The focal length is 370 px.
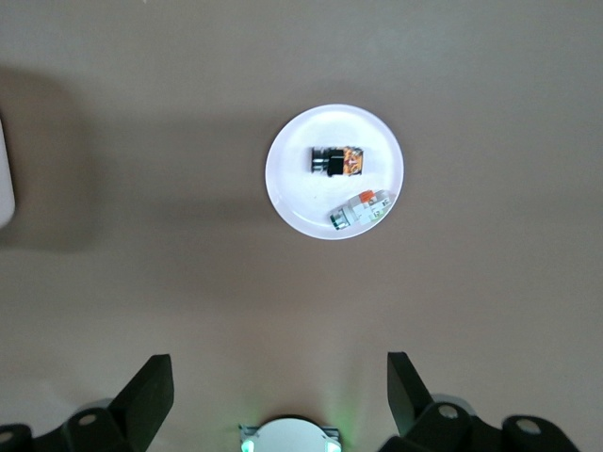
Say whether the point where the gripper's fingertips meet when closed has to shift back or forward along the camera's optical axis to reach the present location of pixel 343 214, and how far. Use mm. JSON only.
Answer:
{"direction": "forward", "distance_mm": 337}

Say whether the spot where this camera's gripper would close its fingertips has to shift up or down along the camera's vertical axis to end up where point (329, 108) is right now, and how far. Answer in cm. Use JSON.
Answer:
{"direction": "up", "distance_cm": 21.1}

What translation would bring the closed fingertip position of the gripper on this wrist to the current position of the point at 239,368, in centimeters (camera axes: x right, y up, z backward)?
(-10.1, -18.6, -47.0)

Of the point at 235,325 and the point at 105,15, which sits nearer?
the point at 105,15

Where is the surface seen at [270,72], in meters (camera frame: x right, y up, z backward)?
(-0.042, 0.196, -0.459)

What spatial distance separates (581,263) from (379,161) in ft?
1.164

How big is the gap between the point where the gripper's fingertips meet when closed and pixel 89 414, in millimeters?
78

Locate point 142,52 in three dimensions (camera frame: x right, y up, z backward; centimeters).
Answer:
(-20.2, 22.0, -45.3)

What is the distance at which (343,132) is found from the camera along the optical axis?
18.85 inches

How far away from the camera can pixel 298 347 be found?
24.21 inches

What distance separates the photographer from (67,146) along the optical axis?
1.631 feet

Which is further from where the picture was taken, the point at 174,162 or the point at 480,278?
the point at 480,278

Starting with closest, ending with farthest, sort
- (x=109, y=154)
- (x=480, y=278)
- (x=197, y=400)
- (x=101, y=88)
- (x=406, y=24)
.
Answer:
(x=406, y=24)
(x=101, y=88)
(x=109, y=154)
(x=480, y=278)
(x=197, y=400)

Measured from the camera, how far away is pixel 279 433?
2.146 ft

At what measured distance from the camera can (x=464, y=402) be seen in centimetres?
64.9

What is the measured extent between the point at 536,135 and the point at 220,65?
1.390 feet

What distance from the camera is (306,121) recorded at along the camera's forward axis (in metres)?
0.473

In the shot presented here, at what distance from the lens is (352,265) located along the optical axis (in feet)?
1.824

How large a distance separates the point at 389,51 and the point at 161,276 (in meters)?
0.457

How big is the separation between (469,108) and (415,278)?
0.833 feet

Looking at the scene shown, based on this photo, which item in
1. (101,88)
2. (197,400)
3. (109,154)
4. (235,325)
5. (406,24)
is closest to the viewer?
(406,24)

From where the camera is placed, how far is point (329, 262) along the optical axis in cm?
55.5

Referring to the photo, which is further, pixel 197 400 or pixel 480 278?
pixel 197 400

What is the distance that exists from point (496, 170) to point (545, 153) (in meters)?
0.068

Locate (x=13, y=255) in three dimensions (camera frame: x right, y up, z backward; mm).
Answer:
(-450, -44, -561)

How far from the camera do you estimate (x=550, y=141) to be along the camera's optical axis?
483mm

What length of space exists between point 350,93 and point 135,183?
32.1 cm
